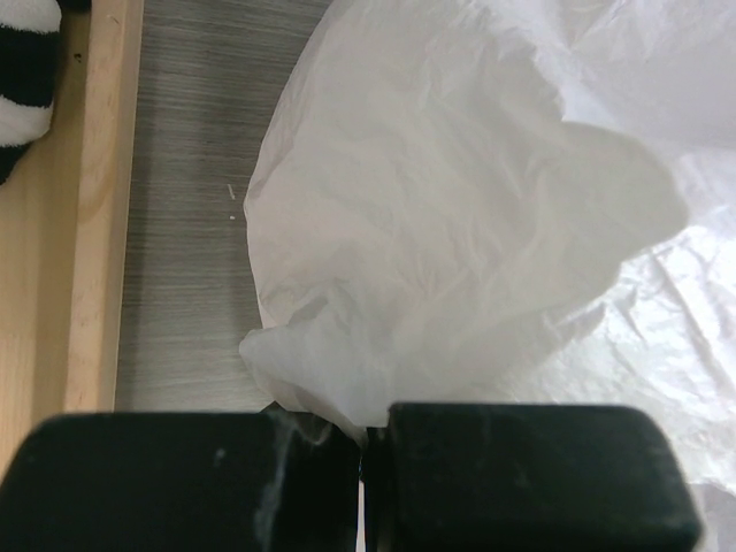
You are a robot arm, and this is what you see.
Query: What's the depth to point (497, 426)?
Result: 3.4 centimetres.
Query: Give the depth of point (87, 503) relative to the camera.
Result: 3.0 centimetres.
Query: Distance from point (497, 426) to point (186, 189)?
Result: 30.7 centimetres.
